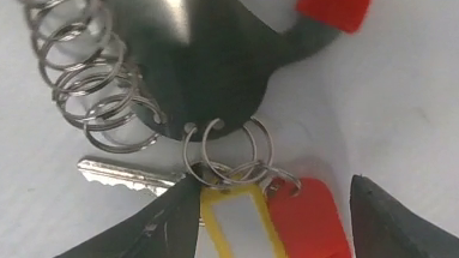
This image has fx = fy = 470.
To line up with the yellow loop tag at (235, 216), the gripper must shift left.
